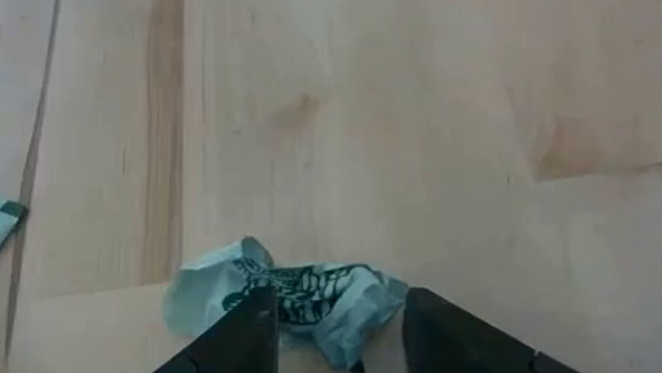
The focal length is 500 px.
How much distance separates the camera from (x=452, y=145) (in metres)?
0.129

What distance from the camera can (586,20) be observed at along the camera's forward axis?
0.471 feet

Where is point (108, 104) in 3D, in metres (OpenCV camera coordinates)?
(-0.065, -0.024, 0.145)

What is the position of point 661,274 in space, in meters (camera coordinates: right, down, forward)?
(0.070, 0.019, 0.110)

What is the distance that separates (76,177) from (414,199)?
9.0 centimetres

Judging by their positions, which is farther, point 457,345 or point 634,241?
point 634,241

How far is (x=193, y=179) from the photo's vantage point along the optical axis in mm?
130

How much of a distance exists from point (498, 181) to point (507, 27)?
0.159 ft

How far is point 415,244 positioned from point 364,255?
0.040 ft

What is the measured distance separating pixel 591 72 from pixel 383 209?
0.066 metres

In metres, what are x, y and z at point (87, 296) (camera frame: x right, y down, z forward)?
(-0.059, 0.027, 0.117)

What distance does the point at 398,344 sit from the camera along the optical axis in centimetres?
10.7

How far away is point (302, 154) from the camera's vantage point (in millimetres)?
131

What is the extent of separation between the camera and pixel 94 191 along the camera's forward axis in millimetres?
131

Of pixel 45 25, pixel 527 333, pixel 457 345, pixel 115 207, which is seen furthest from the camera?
pixel 45 25

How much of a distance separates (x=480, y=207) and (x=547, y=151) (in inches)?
0.89

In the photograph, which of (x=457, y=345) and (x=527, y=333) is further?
(x=527, y=333)

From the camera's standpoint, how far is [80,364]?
0.110 m

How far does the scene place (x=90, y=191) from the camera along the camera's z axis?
0.430ft

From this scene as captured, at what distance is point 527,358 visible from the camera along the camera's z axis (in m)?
0.074

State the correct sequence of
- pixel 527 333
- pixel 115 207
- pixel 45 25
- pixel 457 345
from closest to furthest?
pixel 457 345 → pixel 527 333 → pixel 115 207 → pixel 45 25
